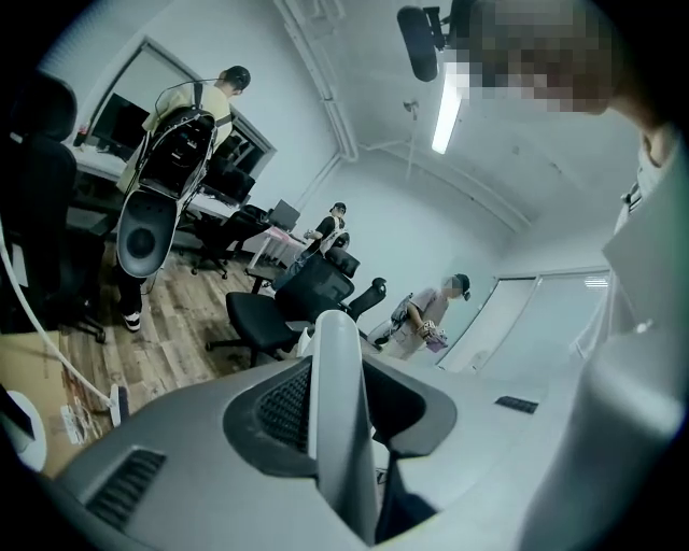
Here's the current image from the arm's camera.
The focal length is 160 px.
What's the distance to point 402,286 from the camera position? 2813 mm
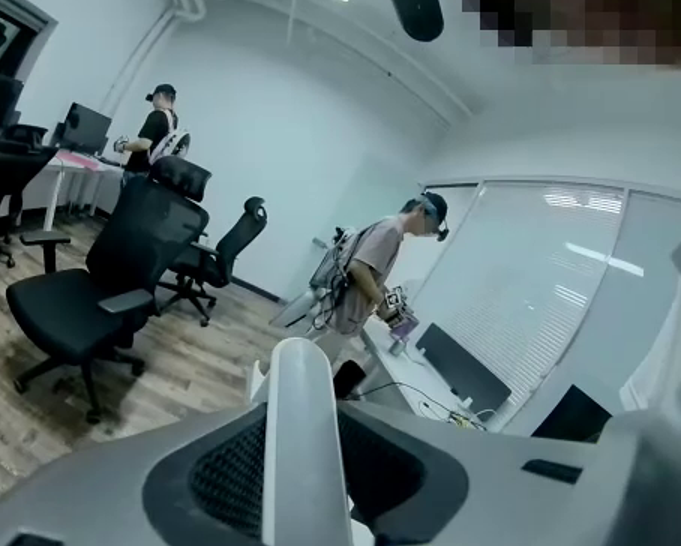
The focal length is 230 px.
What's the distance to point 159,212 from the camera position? 884 mm
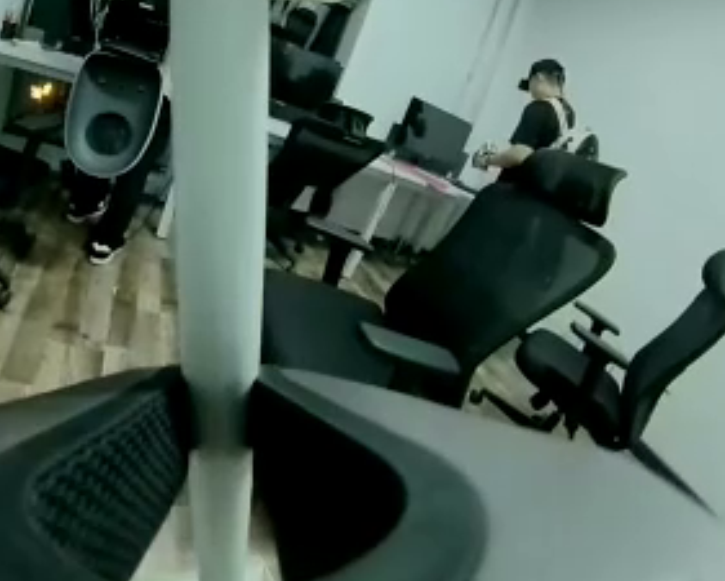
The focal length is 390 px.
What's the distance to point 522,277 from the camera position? 1077 mm
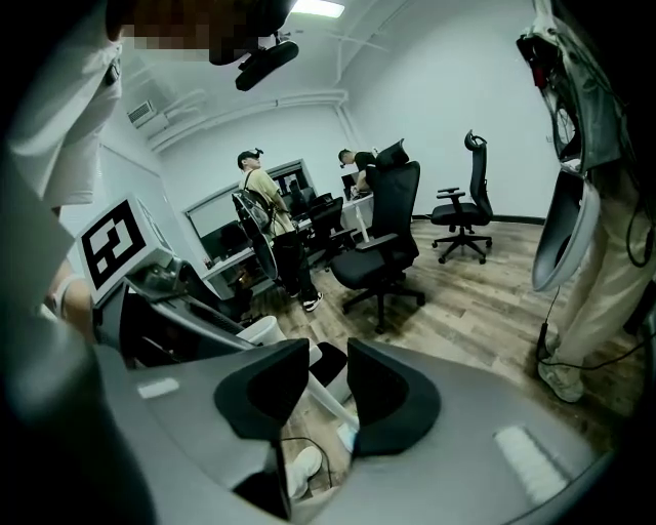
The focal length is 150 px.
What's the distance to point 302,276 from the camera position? 1600 mm
